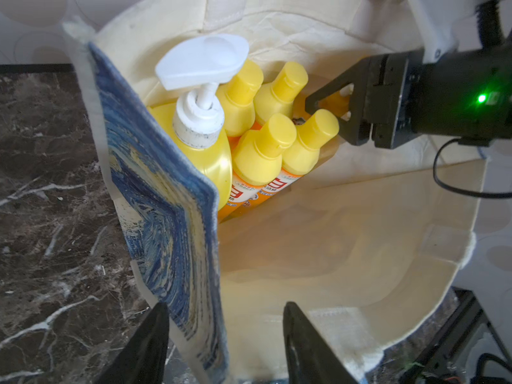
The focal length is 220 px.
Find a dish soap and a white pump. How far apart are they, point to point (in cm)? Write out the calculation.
Dish soap: pixel (237, 92), depth ~ 18.9 cm
White pump: pixel (203, 61), depth ~ 10.5 cm
Offset across the image ~ 3.1 cm
Depth offset = 18.9 - 10.5 = 8.4 cm
Distance = sqrt(offset across the image**2 + depth offset**2) = sqrt(3.1**2 + 8.4**2) = 9.0 cm
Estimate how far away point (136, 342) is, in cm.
7.1
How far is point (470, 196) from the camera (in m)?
0.204
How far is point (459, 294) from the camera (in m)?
0.553
